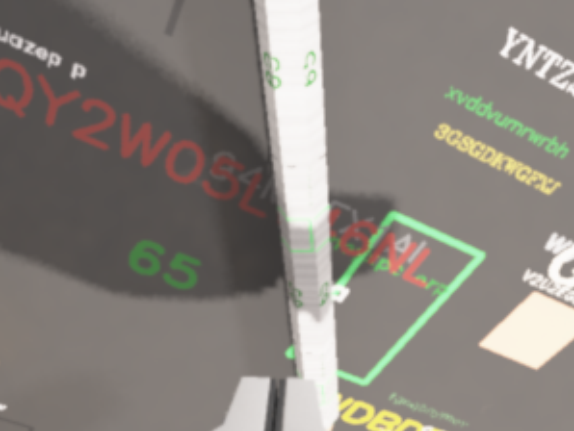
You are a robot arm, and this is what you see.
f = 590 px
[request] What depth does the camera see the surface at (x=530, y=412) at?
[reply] The camera is 16.3 cm from the surface at (x=530, y=412).
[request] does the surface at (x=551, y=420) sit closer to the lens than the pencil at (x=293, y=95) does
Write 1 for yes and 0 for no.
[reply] 0
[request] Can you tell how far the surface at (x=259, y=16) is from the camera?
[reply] That's 9.9 cm.
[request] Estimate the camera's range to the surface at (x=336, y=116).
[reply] The surface at (x=336, y=116) sits about 11.5 cm away.
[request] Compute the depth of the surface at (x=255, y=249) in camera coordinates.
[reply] 13.8 cm, roughly.
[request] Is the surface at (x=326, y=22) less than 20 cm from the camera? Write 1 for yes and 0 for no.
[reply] 1
